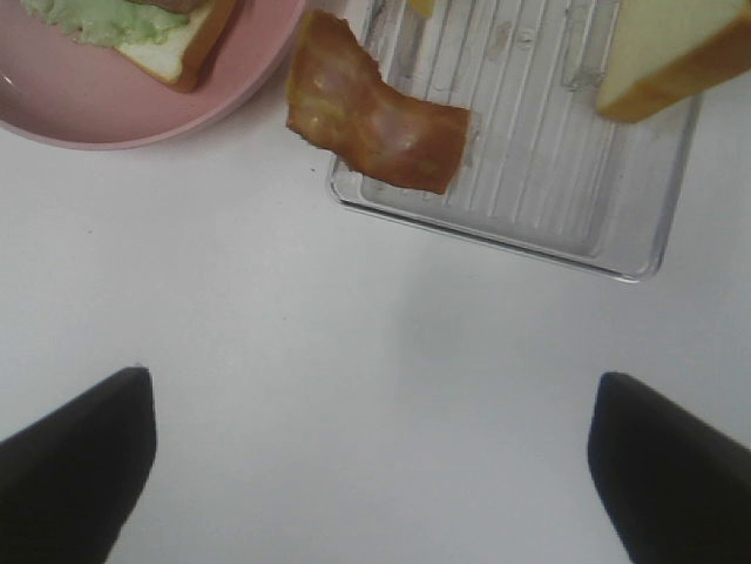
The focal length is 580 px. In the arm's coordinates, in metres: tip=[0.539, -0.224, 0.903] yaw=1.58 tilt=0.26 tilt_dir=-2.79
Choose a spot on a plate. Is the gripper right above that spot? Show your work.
Plate: pixel (72, 94)
Going straight down, the gripper lands at: (398, 286)
Error right in the image ≈ -0.159 m
Error up in the image ≈ 0.090 m
Image right, in the arm's axes = (cos(yaw), sin(yaw)) = (cos(1.58), sin(1.58)) = (-0.009, 1.000)
Image up, in the arm's axes = (-sin(yaw), cos(yaw)) = (-1.000, -0.009)
Move = error right × image right + error up × image up = -0.159 × (-0.009, 1.000) + 0.090 × (-1.000, -0.009) = (-0.089, -0.160) m
Goal = tip + move = (0.539, -0.224) + (-0.089, -0.160) = (0.450, -0.384) m
Distance to move = √((-0.089)² + (-0.160)²) = 0.183 m
Lined up (within 0.02 m)? 0.183 ≥ 0.02, so no
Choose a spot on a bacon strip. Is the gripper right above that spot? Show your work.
Bacon strip: pixel (394, 138)
Going straight down, the gripper lands at: (398, 286)
Error right in the image ≈ -0.003 m
Error up in the image ≈ 0.070 m
Image right, in the arm's axes = (cos(yaw), sin(yaw)) = (cos(1.58), sin(1.58)) = (-0.009, 1.000)
Image up, in the arm's axes = (-sin(yaw), cos(yaw)) = (-1.000, -0.009)
Move = error right × image right + error up × image up = -0.003 × (-0.009, 1.000) + 0.070 × (-1.000, -0.009) = (-0.070, -0.004) m
Goal = tip + move = (0.539, -0.224) + (-0.070, -0.004) = (0.469, -0.228) m
Distance to move = √((-0.070)² + (-0.004)²) = 0.070 m
Lined up (within 0.02 m)? 0.070 ≥ 0.02, so no
